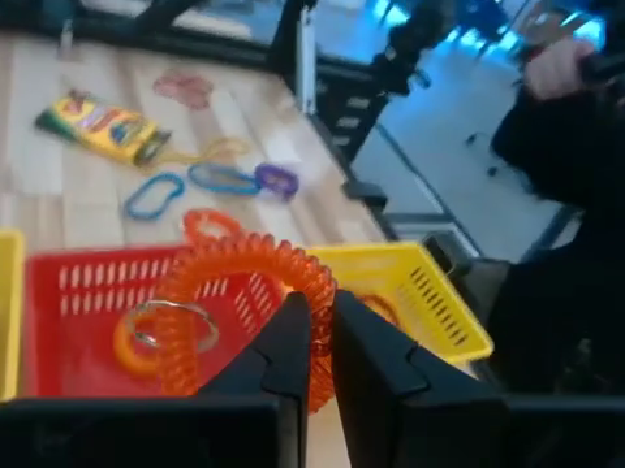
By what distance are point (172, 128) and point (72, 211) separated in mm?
174

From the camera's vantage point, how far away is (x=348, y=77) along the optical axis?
737mm

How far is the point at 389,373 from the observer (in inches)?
2.57

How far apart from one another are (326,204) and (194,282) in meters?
0.376

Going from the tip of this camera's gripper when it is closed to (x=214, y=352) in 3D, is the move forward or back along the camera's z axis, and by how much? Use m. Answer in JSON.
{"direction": "forward", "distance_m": 0.186}

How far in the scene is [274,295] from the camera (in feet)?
0.955

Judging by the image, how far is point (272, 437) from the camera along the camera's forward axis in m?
0.035

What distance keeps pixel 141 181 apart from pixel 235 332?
181 millimetres

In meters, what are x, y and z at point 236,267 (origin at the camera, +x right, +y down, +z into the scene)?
(-0.020, 0.009, 0.111)

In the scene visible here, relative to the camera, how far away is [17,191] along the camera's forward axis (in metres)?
0.328

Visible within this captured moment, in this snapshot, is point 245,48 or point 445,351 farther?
point 245,48

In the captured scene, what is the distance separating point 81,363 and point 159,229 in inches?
5.34

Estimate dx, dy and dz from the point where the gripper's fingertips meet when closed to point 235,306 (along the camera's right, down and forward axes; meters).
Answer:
(-0.063, 0.036, 0.214)

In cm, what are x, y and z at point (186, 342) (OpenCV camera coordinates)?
(-3.3, 2.9, 10.9)

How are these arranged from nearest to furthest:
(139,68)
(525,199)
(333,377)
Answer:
(333,377)
(139,68)
(525,199)

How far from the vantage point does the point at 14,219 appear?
30.9cm

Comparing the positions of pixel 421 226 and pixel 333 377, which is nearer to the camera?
pixel 333 377

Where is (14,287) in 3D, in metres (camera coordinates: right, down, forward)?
(-0.163, 0.030, 0.218)

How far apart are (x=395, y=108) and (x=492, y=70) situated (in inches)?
97.10

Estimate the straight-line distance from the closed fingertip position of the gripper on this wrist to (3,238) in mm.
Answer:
225

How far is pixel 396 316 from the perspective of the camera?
1.280ft

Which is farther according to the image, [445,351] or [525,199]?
[525,199]

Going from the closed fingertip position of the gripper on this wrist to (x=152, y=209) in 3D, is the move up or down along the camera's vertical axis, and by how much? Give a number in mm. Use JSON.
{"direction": "up", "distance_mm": 42}

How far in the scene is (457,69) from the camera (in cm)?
437.8

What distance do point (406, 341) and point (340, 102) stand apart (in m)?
0.733

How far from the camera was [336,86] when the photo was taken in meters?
0.740

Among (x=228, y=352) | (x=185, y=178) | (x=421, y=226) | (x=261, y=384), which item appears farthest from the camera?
(x=421, y=226)
